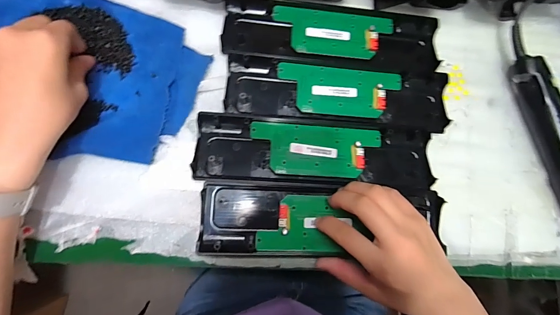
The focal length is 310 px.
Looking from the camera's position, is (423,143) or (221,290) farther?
(221,290)

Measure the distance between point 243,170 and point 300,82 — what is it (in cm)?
11.3

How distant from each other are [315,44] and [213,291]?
37.0 centimetres

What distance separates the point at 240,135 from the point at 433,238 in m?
0.21

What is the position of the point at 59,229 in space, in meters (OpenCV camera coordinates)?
(-0.207, 0.067, 0.307)

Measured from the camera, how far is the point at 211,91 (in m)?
0.33

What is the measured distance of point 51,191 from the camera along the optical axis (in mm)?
313

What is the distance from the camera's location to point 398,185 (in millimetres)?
329

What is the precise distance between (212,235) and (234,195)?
0.143ft

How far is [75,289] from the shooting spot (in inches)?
39.72

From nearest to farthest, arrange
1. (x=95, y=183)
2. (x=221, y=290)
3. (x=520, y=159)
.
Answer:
(x=95, y=183), (x=520, y=159), (x=221, y=290)

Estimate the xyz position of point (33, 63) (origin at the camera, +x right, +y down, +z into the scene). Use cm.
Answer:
(-18.4, -7.1, 24.1)

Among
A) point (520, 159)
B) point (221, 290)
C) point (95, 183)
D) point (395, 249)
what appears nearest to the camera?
point (395, 249)

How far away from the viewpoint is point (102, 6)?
13.16 inches

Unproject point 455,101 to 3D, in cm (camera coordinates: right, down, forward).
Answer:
(21.0, -6.8, 35.5)

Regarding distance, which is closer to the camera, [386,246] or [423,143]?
[386,246]

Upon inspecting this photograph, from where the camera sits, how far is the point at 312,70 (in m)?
0.34

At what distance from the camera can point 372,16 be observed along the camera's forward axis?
35.1 centimetres

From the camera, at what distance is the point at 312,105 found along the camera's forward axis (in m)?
0.33

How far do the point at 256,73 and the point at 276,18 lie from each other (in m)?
0.07

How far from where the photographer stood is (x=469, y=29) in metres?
0.37

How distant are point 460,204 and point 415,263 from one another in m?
0.13
